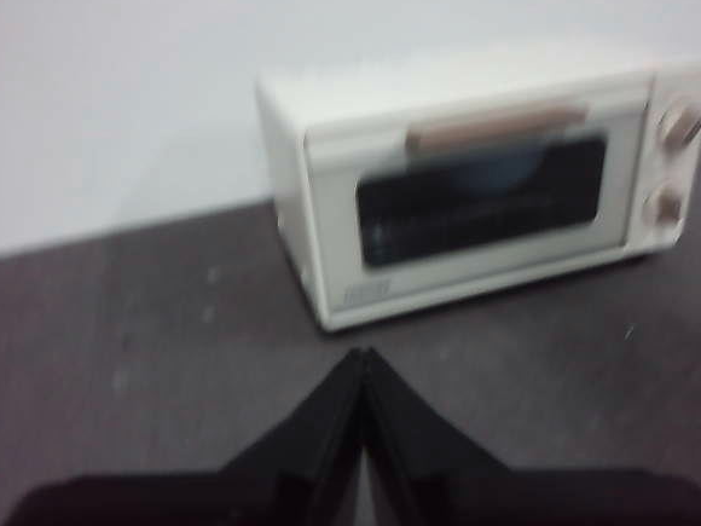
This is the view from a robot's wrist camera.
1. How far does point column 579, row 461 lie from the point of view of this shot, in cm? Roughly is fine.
37 cm
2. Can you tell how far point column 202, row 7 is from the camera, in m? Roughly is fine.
0.64 m
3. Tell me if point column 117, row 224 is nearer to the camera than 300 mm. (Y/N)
N
